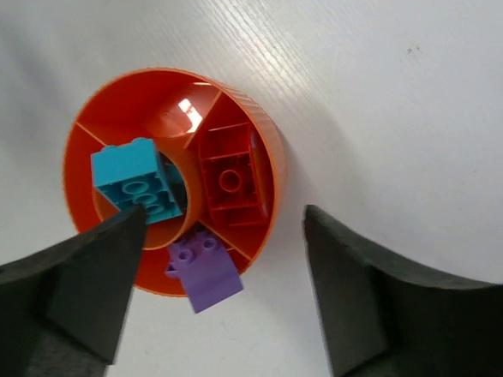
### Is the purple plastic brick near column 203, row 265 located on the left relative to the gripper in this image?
yes

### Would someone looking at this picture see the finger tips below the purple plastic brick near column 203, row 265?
no

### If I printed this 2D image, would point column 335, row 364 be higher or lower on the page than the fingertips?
lower

